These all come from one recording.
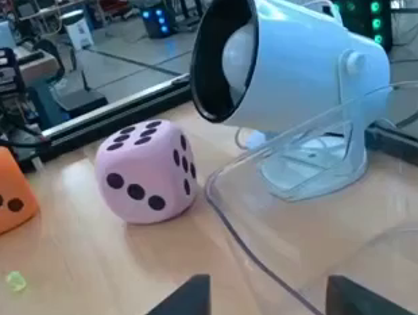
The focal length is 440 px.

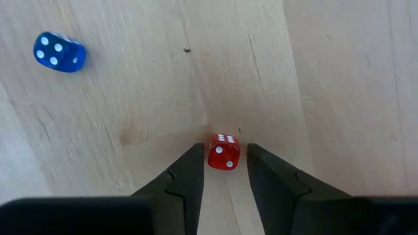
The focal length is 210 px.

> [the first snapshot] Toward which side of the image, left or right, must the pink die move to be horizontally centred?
right
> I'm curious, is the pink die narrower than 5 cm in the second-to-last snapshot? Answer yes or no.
No
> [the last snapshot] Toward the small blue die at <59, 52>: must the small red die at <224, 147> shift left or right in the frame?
left
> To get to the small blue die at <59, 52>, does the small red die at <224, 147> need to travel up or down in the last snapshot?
up
